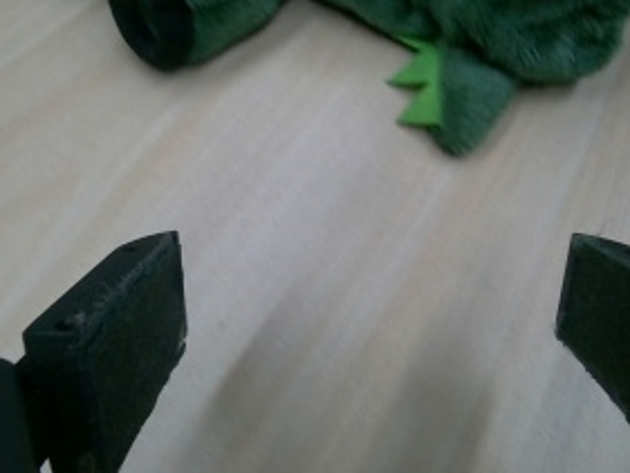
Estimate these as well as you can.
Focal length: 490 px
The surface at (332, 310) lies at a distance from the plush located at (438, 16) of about 10.3 cm.
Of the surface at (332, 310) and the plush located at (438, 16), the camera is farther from the plush located at (438, 16).
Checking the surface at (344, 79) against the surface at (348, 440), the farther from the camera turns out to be the surface at (344, 79).
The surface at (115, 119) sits 16.0 cm from the camera.
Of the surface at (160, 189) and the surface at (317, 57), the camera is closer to the surface at (160, 189).
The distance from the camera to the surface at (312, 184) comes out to 14.8 cm.
